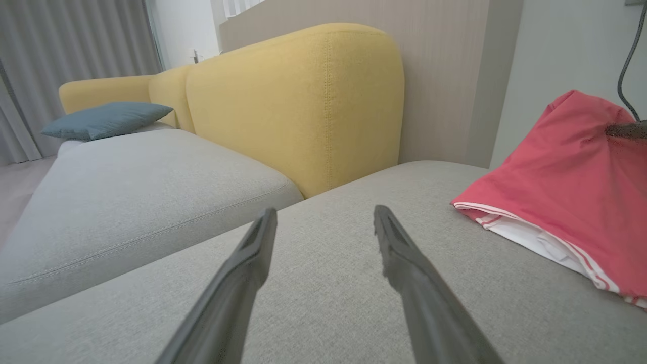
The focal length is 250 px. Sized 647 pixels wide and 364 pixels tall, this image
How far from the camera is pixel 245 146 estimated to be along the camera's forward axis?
0.851 m

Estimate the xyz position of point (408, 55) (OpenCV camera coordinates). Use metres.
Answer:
(0.228, -0.370, 0.658)

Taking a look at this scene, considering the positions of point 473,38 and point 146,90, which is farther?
point 146,90

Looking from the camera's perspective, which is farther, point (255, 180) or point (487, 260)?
point (255, 180)

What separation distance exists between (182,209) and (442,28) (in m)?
0.704

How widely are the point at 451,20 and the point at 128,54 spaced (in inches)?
137.66

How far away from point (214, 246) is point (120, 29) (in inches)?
141.86

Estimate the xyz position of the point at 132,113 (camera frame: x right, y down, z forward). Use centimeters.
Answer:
(-102.2, -42.5, 128.8)

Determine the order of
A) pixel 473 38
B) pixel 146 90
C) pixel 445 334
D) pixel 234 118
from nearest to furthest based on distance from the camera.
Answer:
pixel 445 334, pixel 473 38, pixel 234 118, pixel 146 90

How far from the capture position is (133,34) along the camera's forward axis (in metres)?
2.658

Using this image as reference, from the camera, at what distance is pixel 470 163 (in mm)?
663

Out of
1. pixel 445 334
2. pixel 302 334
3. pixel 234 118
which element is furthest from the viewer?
pixel 234 118

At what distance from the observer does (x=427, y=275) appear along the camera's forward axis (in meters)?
0.068

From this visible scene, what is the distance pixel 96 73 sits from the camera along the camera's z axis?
2552 mm

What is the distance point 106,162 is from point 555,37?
1254 millimetres

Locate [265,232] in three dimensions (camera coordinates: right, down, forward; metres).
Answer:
(-0.021, 0.014, 0.089)

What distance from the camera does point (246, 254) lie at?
0.255 feet

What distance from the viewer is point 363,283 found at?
223 mm

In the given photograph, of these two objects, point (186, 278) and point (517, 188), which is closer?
point (186, 278)

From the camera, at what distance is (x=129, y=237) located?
40.1cm

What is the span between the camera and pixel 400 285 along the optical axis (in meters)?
0.078

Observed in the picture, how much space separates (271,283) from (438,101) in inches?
24.82

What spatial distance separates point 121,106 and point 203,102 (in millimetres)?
639
